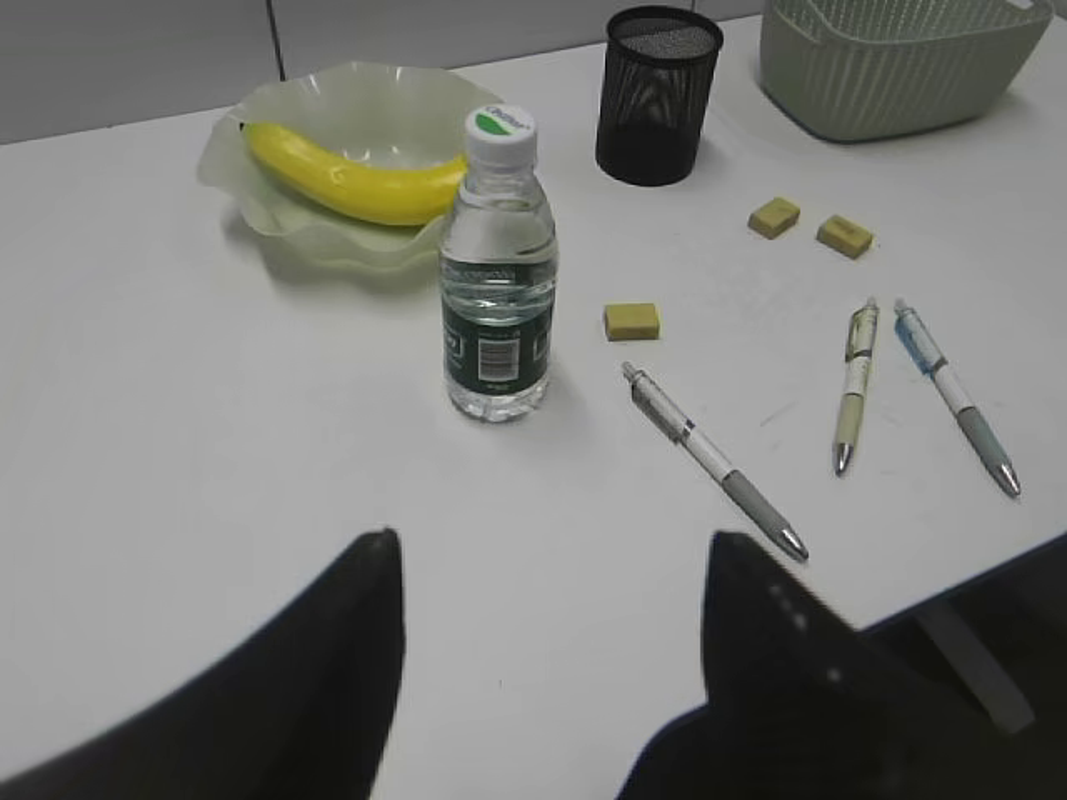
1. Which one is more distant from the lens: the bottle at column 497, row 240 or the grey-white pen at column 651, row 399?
the grey-white pen
